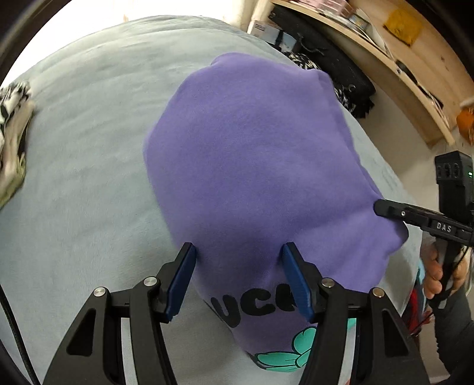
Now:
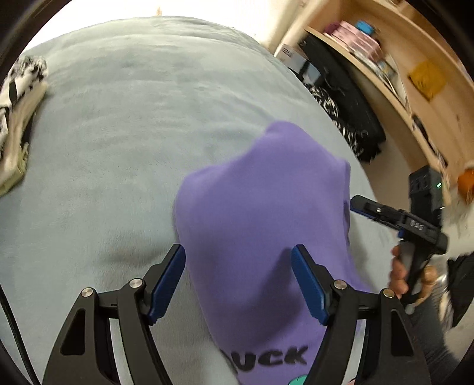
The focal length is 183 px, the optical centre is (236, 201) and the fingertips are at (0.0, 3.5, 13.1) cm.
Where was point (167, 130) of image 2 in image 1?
[146, 107]
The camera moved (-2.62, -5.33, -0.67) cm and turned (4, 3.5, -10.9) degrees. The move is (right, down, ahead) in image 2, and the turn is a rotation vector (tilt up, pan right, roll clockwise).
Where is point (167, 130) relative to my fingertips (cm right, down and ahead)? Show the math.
In image 1: (146, 107)
Lens distortion: too large to triangulate
Estimated depth ≈ 25.6 cm
Right of the camera ≈ -10.7 cm
Down from the camera ≈ -11.1 cm
Offset = (right, down, depth) − fingertips = (-10.7, -11.1, 25.6) − (0.0, 3.5, 13.1) = (-10.7, -14.6, 12.5) cm
Would the fingertips close on that exact spot? no
